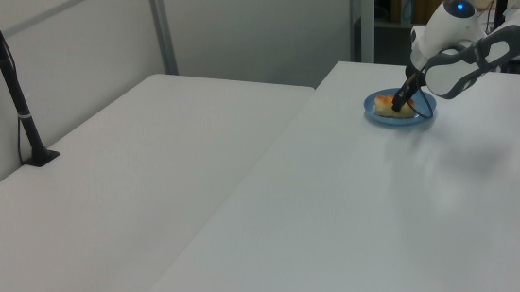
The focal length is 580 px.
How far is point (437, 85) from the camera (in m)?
1.249
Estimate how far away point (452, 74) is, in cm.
121.5
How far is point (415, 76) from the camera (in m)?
1.417
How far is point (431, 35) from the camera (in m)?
1.296
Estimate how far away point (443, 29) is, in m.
1.264
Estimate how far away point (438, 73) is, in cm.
123.4
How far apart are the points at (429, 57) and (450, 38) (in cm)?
7.6
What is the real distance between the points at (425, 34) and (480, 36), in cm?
12.3
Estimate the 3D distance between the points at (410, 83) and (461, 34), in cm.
20.7
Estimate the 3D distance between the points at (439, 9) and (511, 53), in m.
0.230
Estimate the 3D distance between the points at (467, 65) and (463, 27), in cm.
12.0
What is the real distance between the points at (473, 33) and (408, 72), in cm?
21.0
